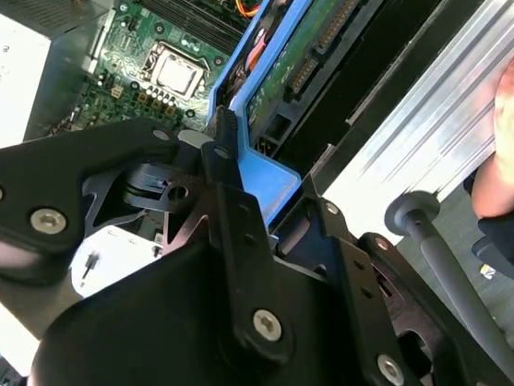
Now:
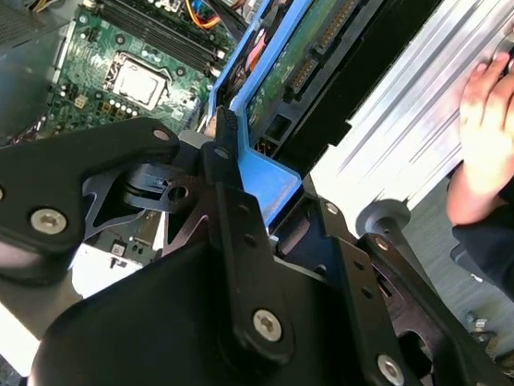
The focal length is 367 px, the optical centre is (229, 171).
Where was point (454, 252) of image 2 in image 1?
[476, 246]
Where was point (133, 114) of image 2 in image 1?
[169, 104]
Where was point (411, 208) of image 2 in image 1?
[440, 200]
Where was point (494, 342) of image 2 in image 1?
[502, 339]
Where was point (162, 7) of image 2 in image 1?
out of view
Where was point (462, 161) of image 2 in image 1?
[494, 152]
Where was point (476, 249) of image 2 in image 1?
[503, 242]
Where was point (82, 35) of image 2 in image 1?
[122, 24]
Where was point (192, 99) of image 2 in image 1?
hidden
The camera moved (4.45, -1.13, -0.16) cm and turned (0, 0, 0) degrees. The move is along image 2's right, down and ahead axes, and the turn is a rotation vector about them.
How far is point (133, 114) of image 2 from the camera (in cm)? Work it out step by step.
In image 1: (169, 104)
Lens distortion: small
Corrected for the turn = (169, 104) rotated by (0, 0, 0) degrees = (169, 104)
Shift in x = 169 - 133 = 36 px
Pixels from centre = 169 - 229 = -60 px
Depth = (focal length * move right - pixels from centre * move ahead) / shift = (367 * 4.45 - (-60) * (-0.16)) / 36 = (1633.15 - 9.6) / 36 = 1623.55 / 36 = 45.1 cm
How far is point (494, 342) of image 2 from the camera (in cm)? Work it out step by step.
In image 1: (502, 339)
Lens distortion: small
Corrected for the turn = (502, 339) rotated by (0, 0, 0) degrees = (502, 339)
Shift in x = 502 - 494 = 8 px, too small to triangulate
Depth: about 203.4 cm
